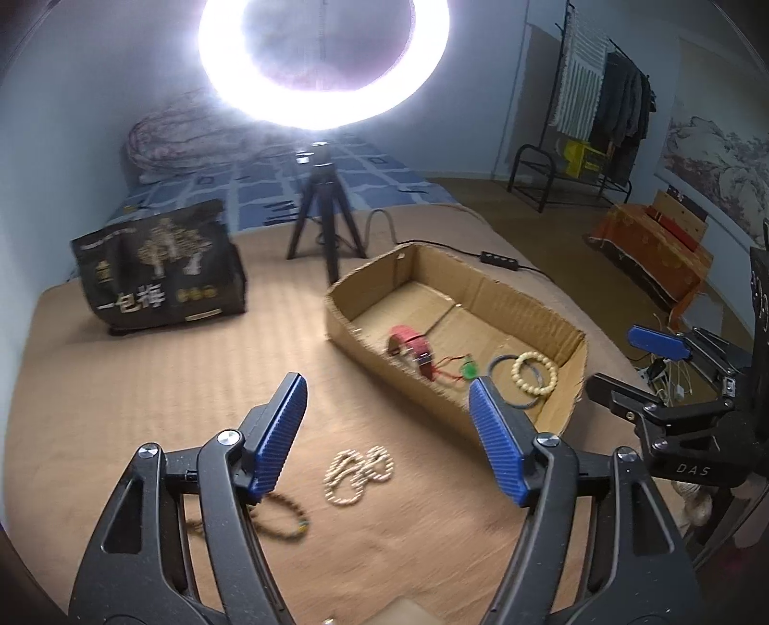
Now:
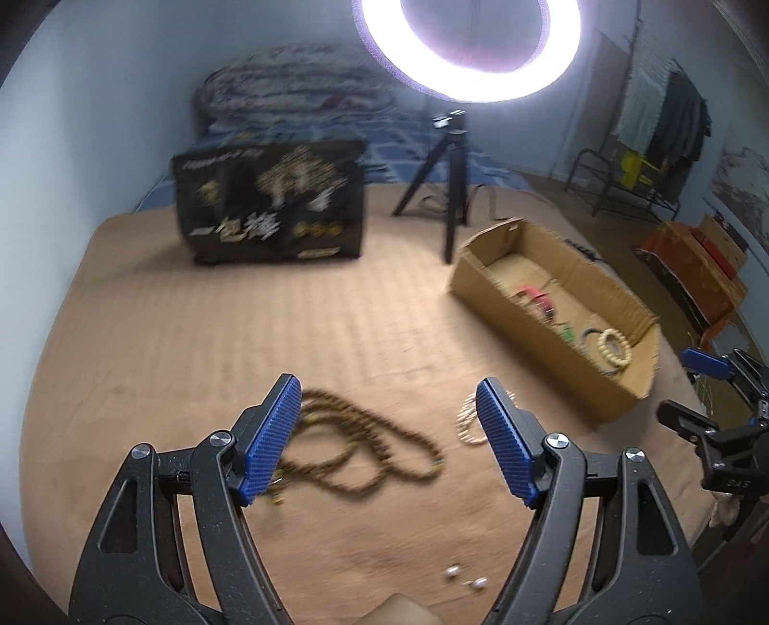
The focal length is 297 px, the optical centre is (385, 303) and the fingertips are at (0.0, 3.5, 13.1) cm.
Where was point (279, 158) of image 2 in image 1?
[150, 232]
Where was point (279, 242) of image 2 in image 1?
[169, 309]
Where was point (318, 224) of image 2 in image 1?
[195, 289]
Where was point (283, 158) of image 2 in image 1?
[153, 231]
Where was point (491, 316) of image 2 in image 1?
[367, 365]
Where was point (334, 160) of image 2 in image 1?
[196, 225]
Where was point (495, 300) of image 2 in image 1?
[361, 350]
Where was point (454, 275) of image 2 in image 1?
[327, 323]
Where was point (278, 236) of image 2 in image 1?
[166, 304]
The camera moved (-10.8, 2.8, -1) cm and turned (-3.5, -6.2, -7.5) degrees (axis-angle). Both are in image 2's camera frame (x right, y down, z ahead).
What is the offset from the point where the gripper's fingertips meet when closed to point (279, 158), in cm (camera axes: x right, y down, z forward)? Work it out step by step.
In image 1: (150, 232)
Lens distortion: too large to triangulate
Estimated depth ≈ 27.7 cm
Right of the camera ≈ -11.4 cm
Down from the camera ≈ -15.6 cm
From the fingertips = (right, down, depth) - fingertips = (-11.4, -15.6, 27.7) - (0.0, 3.5, 13.1) = (-11.4, -19.1, 14.6) cm
Between the fingers? no
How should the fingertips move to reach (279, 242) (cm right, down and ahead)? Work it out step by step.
In image 1: (169, 309)
Lens distortion: too large to triangulate
Estimated depth ≈ 33.3 cm
Right of the camera ≈ -12.7 cm
Down from the camera ≈ -7.3 cm
From the fingertips = (right, down, depth) - fingertips = (-12.7, -7.3, 33.3) - (0.0, 3.5, 13.1) = (-12.7, -10.8, 20.2) cm
Between the fingers? no
